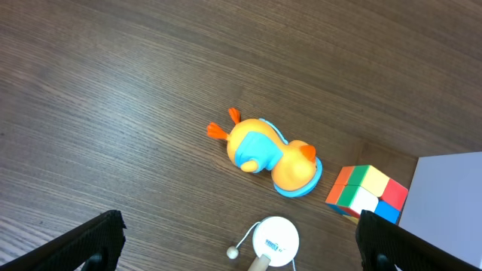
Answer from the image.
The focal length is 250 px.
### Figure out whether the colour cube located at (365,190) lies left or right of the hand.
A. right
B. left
A

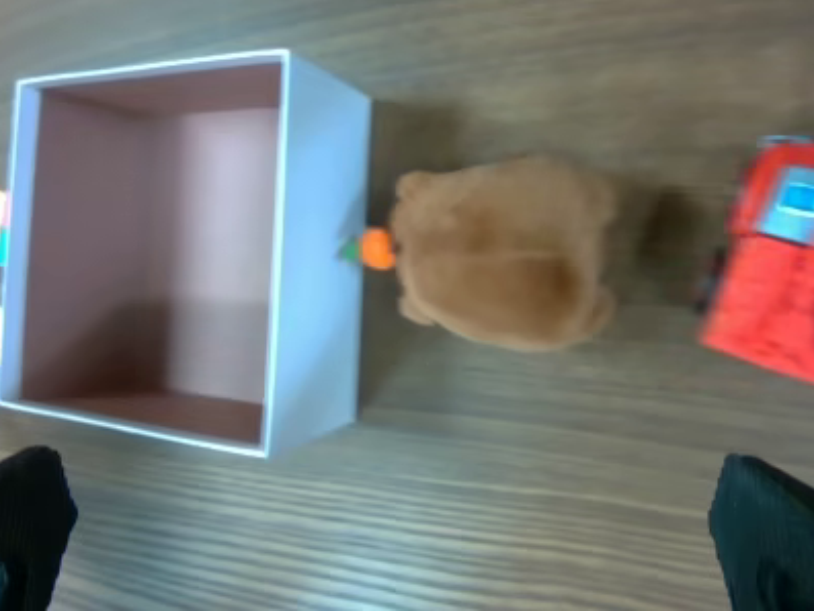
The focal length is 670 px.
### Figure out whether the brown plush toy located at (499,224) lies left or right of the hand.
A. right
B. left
A

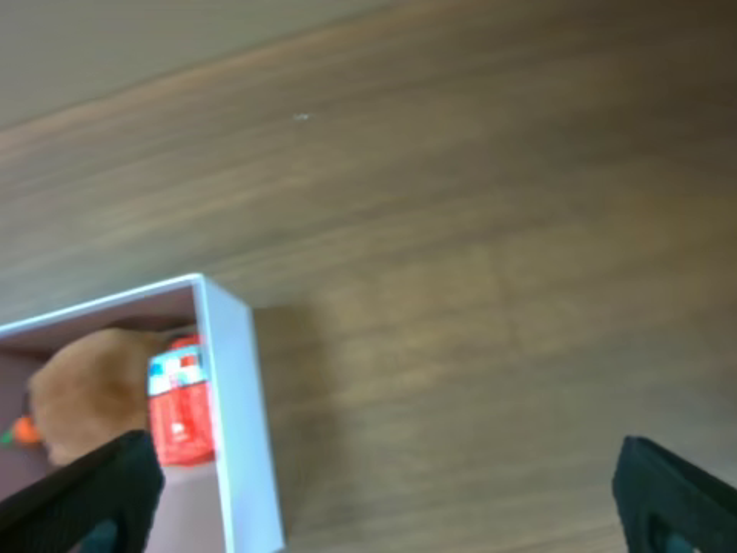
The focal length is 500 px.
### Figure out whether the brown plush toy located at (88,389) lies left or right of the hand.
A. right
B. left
B

